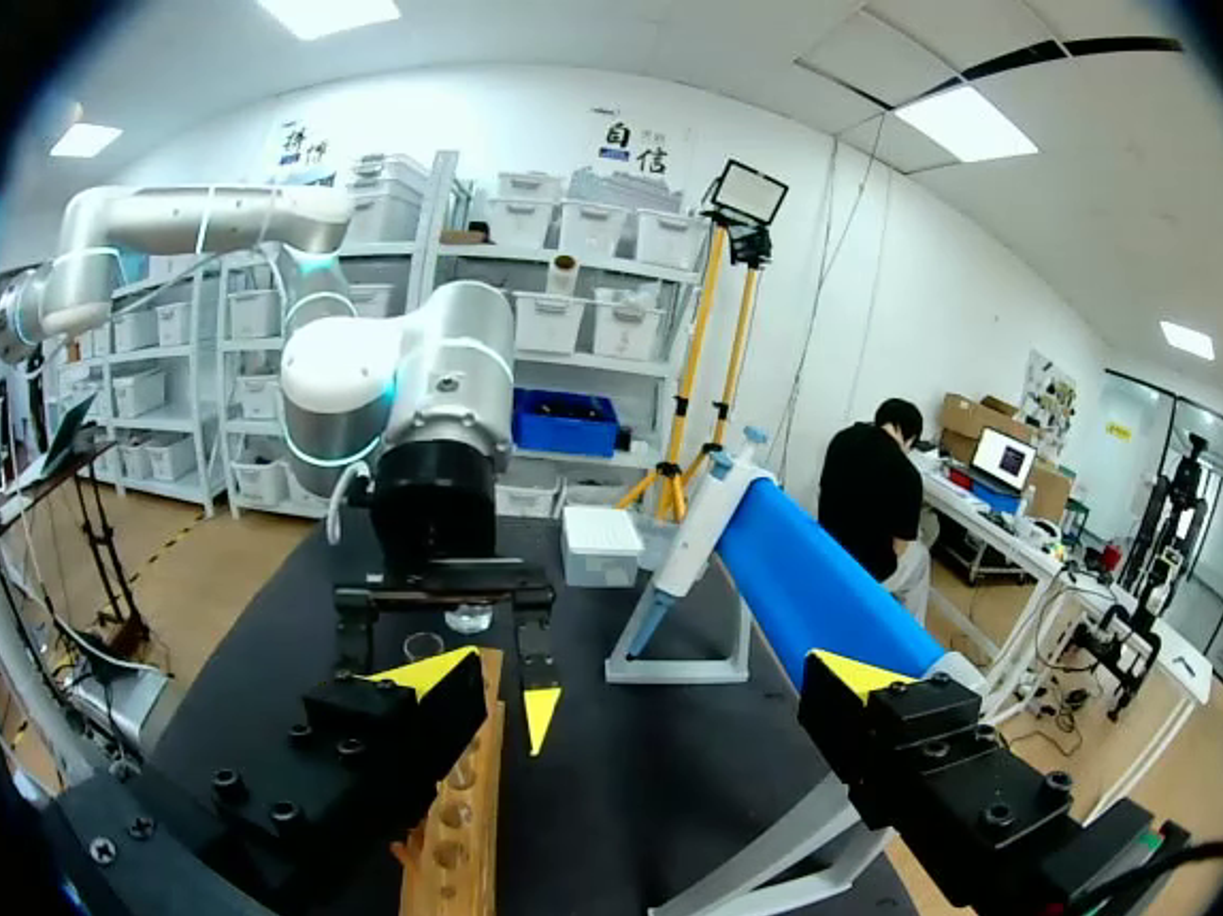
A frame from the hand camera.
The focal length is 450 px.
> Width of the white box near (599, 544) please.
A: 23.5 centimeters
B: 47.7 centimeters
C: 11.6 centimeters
C: 11.6 centimeters
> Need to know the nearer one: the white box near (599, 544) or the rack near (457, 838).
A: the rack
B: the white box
A: the rack
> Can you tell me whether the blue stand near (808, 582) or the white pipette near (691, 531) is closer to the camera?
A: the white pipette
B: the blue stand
B: the blue stand
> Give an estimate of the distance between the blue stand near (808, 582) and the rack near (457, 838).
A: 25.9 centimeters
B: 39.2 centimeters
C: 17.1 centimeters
A: 25.9 centimeters
